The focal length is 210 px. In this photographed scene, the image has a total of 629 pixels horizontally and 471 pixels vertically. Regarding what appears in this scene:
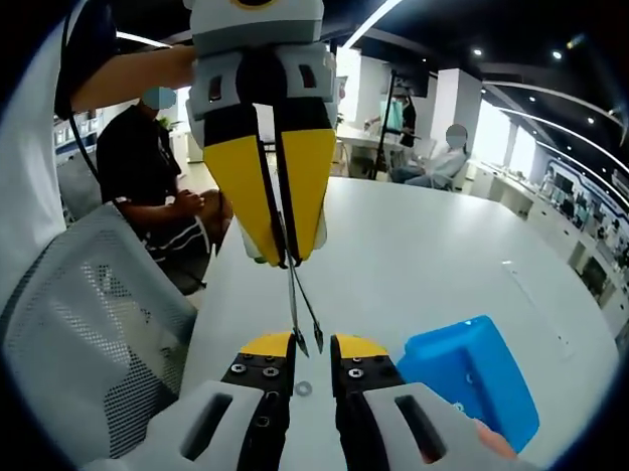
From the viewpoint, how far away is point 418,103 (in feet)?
10.429

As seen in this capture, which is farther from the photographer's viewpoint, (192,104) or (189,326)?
(189,326)

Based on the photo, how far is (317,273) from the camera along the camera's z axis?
293 millimetres

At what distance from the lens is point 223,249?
0.317 meters

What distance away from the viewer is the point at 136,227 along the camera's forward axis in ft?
1.787

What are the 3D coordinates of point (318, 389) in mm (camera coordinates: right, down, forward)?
(4, 140, 156)

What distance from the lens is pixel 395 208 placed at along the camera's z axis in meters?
0.508

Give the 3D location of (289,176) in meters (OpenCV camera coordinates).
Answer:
(-0.008, -0.019, 0.068)

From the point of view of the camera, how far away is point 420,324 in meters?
0.223

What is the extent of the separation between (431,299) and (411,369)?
0.481 ft

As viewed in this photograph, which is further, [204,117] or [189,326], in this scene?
[189,326]

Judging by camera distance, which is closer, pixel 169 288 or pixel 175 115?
pixel 169 288

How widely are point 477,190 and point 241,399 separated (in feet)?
11.424

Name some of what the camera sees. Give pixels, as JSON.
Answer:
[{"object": "tweezers", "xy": [294, 295]}]

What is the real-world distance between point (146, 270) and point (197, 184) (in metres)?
2.835

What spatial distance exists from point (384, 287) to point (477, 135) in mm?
4770

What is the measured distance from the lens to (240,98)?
7.5 centimetres

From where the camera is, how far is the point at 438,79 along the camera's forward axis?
290.1 centimetres
